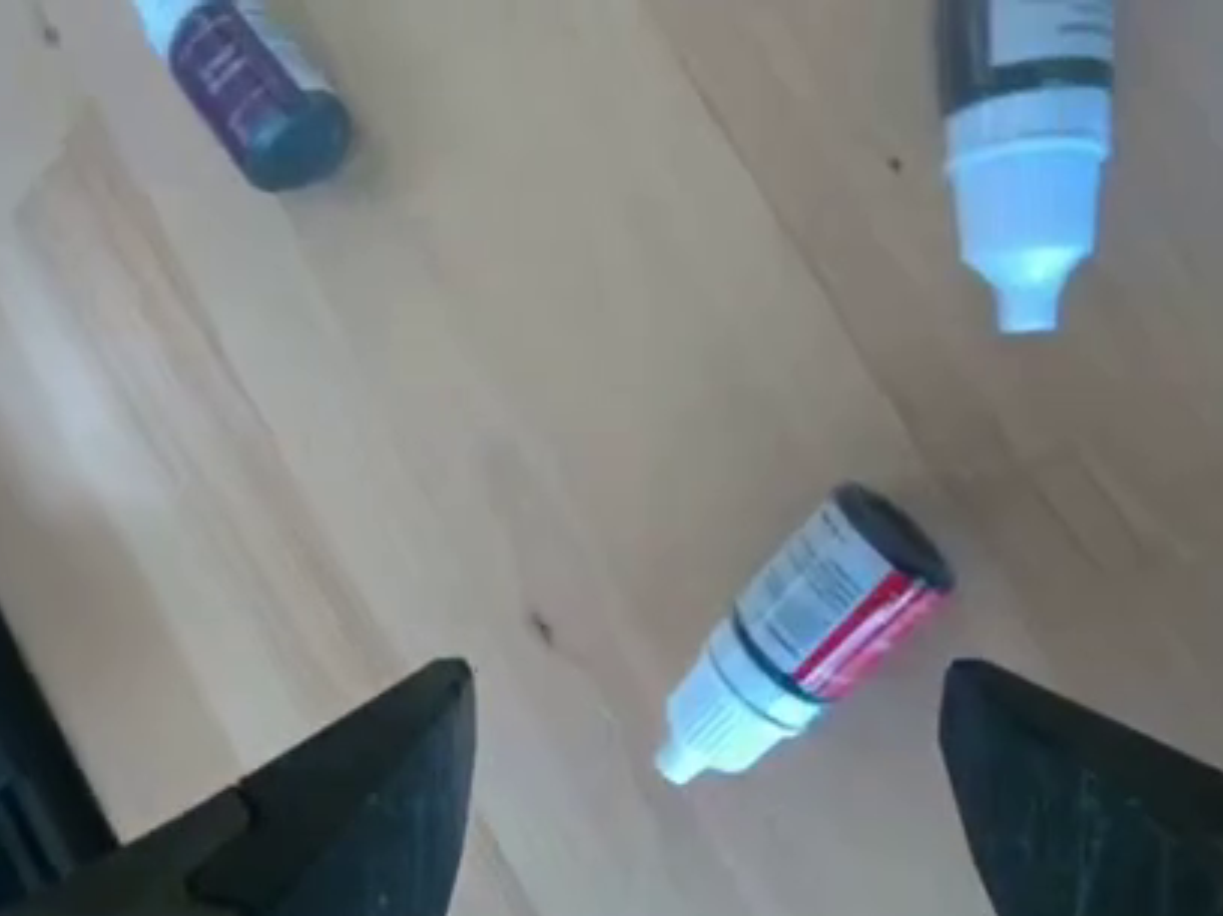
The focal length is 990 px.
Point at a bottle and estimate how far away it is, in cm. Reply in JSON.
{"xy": [1026, 49], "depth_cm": 9.9}
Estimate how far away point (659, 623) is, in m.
0.15
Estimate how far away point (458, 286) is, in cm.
15.1
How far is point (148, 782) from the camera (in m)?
0.20
